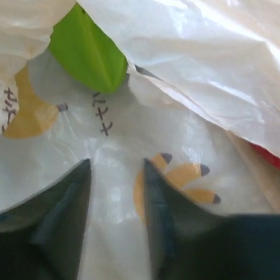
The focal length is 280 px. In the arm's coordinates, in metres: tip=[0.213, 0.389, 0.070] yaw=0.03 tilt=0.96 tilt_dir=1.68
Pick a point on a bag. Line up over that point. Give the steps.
Bag: at (107, 134)
Where the gripper would land: (127, 164)
Error right in the image ≈ -0.015 m
Error up in the image ≈ 0.021 m
Image right, in the arm's axes = (cos(yaw), sin(yaw)) = (cos(0.03), sin(0.03)) = (1.000, 0.030)
Image up, in the arm's axes = (-sin(yaw), cos(yaw)) = (-0.030, 1.000)
Move = error right · image right + error up · image up = -0.015 · (1.000, 0.030) + 0.021 · (-0.030, 1.000) = (-0.016, 0.021) m
Goal = tip + move = (0.213, 0.389) + (-0.016, 0.021) = (0.197, 0.410) m
Length of the move = √((-0.016)² + 0.021²) = 0.026 m
Lined up to begin with (within 0.02 m)? 0.026 ≥ 0.02, so no
